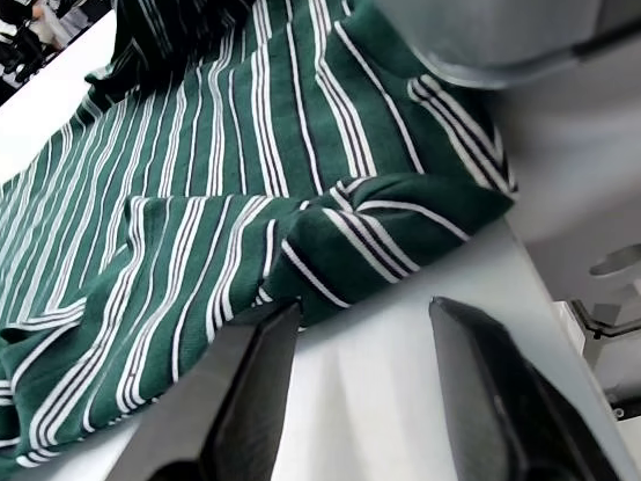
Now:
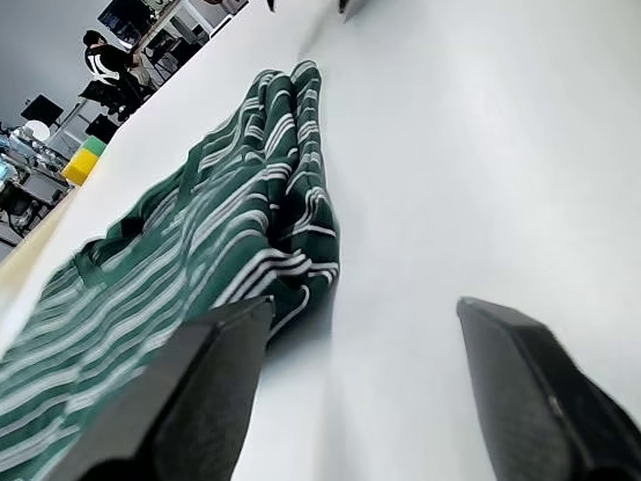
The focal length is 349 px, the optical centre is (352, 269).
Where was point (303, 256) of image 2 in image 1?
moved
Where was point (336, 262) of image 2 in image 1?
moved
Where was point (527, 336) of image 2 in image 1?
on the gripper
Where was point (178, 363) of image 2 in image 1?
on the gripper
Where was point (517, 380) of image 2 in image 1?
on the gripper
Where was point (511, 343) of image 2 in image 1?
on the gripper
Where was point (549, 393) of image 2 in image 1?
on the gripper
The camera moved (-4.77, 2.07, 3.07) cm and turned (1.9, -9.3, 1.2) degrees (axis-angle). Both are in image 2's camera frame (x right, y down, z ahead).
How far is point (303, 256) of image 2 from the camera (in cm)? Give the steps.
In image 1: it moved, so can't triangulate
Depth by eye ~ 15.8 cm
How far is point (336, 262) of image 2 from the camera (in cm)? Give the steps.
In image 1: it moved, so can't triangulate
Depth by eye ~ 16.4 cm
